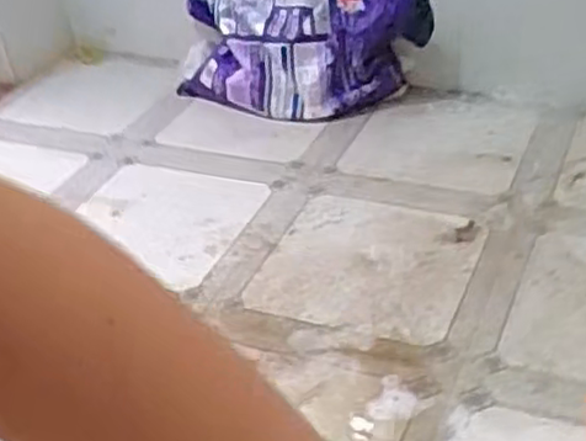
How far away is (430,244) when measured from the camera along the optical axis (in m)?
0.98

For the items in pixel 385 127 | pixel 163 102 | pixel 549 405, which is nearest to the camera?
pixel 549 405

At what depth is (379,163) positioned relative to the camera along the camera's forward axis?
1.21 metres

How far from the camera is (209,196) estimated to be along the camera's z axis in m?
1.10

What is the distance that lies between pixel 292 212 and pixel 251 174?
12.4 centimetres

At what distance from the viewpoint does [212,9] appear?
4.271ft

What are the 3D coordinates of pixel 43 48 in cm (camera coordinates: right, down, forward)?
(-44.5, -30.4, 154.5)

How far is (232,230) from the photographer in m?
1.04

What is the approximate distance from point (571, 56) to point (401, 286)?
0.67 meters

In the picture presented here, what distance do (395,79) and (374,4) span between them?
126mm

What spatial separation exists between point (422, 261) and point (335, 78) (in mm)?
400

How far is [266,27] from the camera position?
4.056 ft

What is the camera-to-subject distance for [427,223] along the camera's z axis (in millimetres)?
1020

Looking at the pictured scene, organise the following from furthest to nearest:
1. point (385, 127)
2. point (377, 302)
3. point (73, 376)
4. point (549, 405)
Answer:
point (385, 127) → point (377, 302) → point (549, 405) → point (73, 376)

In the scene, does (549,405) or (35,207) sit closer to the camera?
(35,207)

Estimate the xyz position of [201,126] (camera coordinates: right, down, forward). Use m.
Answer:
(-0.143, -0.145, 1.328)

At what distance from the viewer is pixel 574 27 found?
1325mm

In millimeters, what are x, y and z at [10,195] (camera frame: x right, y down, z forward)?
(-86, -7, 259)

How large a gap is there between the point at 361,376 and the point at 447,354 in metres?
0.09

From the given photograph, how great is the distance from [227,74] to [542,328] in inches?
26.77

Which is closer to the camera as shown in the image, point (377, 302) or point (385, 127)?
point (377, 302)

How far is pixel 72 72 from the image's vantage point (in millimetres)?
1511

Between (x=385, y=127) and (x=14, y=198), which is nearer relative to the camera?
(x=14, y=198)
